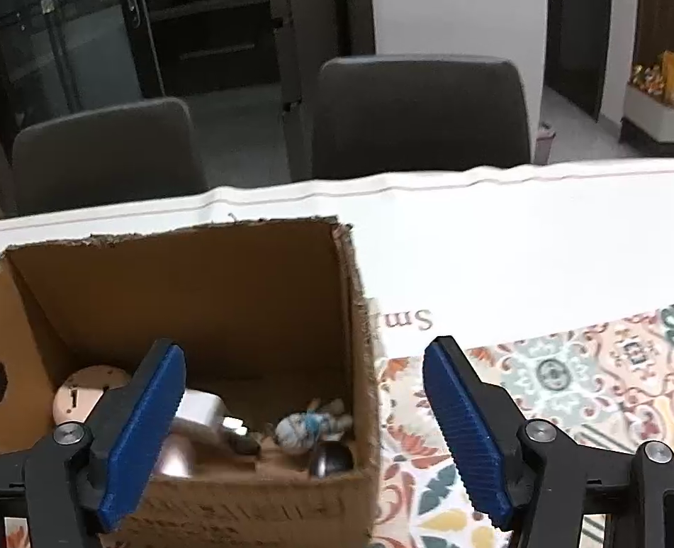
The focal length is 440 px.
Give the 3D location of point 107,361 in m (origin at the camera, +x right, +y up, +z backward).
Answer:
(-0.179, -0.073, -0.307)

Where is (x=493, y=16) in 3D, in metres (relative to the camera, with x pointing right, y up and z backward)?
(0.509, 0.785, -1.132)

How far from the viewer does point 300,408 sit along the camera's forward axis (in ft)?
0.99

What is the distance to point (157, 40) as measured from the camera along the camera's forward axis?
104.93 inches

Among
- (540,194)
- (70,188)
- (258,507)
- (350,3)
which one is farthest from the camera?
(350,3)

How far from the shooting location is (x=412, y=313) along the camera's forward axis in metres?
0.38

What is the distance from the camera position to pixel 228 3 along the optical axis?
255.1 centimetres

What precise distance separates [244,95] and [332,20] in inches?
72.62

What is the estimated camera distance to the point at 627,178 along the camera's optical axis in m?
0.53

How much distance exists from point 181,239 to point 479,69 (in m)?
0.62

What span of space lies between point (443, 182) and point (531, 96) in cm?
106.2

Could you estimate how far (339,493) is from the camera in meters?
0.14

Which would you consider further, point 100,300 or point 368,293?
point 368,293

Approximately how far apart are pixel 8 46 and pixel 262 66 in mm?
2022

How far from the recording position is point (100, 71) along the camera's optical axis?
1241 mm

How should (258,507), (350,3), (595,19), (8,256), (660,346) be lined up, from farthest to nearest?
(595,19) > (350,3) > (660,346) > (8,256) > (258,507)

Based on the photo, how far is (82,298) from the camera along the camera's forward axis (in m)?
0.26

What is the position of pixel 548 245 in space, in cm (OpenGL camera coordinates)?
(23.0, 2.6, -43.6)

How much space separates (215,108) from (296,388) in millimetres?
2869

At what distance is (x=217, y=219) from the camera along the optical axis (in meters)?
0.51

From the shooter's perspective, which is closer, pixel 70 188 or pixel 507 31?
pixel 70 188

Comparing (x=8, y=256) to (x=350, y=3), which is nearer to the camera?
(x=8, y=256)

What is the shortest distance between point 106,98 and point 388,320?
1428 mm
